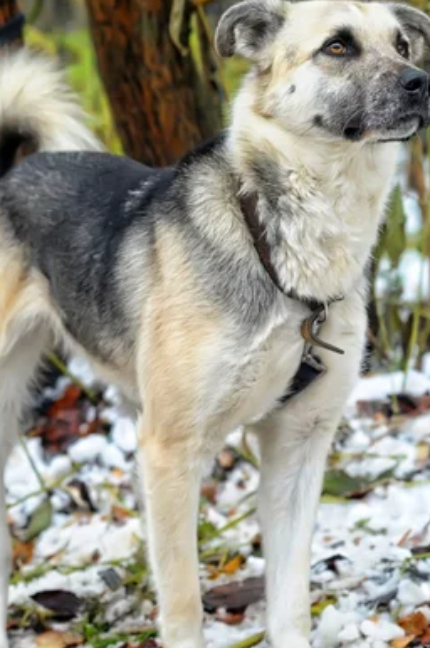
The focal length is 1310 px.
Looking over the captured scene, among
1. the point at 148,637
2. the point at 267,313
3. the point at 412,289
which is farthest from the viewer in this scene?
the point at 412,289

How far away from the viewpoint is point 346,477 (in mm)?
4546

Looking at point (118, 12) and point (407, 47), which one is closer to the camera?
point (407, 47)

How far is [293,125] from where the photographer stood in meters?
3.30

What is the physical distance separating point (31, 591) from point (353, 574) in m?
1.07

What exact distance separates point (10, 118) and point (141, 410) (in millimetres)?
1264

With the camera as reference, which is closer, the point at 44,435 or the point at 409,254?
the point at 44,435

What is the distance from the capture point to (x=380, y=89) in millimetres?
3147

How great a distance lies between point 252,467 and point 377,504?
0.68 m

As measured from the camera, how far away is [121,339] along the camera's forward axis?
3662mm

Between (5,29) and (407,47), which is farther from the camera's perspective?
(5,29)

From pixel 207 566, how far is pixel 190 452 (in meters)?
1.13

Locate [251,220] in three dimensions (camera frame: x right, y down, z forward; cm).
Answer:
(9, -26, 331)

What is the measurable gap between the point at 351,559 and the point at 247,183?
1.36 m

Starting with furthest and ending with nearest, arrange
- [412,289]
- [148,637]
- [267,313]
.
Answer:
[412,289]
[148,637]
[267,313]

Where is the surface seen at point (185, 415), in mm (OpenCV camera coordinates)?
(-73, 227, 3239)

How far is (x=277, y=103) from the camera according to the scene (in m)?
3.35

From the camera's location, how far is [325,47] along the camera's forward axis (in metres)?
3.31

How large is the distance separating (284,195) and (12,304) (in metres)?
1.17

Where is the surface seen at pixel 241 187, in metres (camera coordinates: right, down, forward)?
(0.07, -0.35, 3.35)

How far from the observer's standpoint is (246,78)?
3.55 metres

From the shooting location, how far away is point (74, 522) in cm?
479

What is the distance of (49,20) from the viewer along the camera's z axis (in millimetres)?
9147
